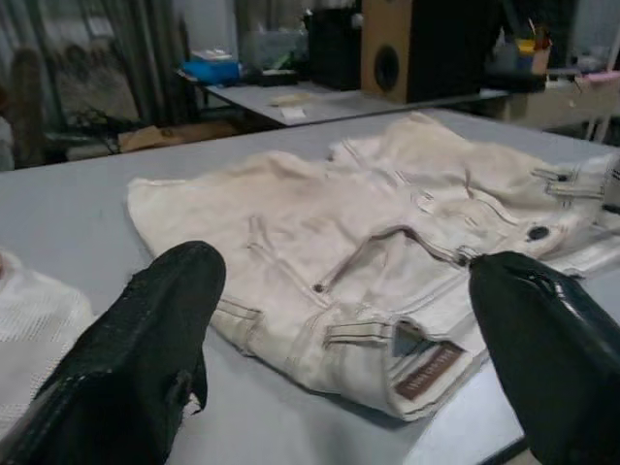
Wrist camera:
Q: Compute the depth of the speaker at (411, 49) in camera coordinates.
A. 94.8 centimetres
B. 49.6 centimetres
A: A
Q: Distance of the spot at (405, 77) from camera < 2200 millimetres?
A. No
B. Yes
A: B
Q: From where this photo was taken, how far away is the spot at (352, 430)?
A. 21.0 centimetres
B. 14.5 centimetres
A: A
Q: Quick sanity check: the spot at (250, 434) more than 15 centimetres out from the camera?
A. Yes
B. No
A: A
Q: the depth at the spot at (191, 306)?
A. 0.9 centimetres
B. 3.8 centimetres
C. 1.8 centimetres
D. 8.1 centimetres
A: D
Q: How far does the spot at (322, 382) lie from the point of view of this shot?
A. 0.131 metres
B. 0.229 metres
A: B
